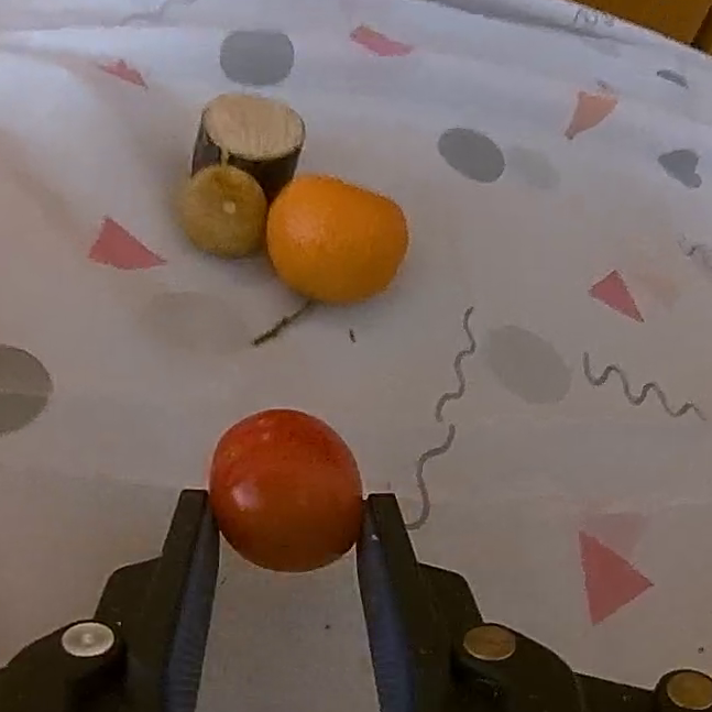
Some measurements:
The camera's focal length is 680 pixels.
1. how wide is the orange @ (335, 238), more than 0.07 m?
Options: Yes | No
No
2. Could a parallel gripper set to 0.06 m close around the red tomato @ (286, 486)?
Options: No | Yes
Yes
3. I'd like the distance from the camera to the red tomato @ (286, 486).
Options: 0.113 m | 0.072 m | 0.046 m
0.113 m
